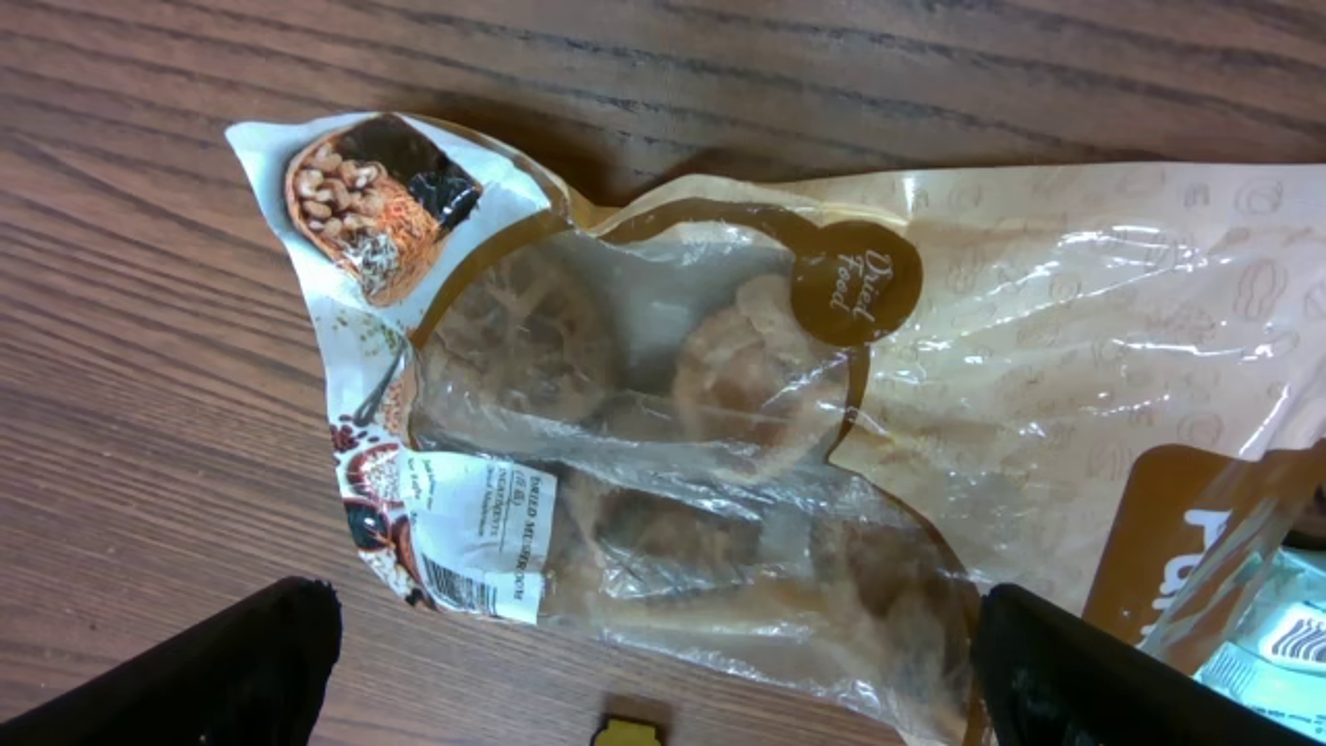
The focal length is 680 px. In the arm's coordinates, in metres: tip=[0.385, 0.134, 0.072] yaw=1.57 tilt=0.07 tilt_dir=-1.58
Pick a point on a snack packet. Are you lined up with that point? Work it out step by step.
Snack packet: pixel (738, 413)
Spot straight below the gripper: (675, 442)
Offset right in the image ≈ 0.013 m
Offset up in the image ≈ 0.008 m
Image right, in the arm's axes = (cos(yaw), sin(yaw)) = (cos(1.57), sin(1.57)) = (0.001, 1.000)
Image up, in the arm's axes = (-sin(yaw), cos(yaw)) = (-1.000, 0.001)
Move = offset right · image right + offset up · image up = 0.013 · (0.001, 1.000) + 0.008 · (-1.000, 0.001) = (-0.008, 0.013) m
New position = tip + move = (0.385, 0.134) + (-0.008, 0.013) = (0.377, 0.147) m
Length of the move = √((-0.008)² + 0.013²) = 0.015 m
Lined up (within 0.02 m)? 0.015 < 0.02, so yes
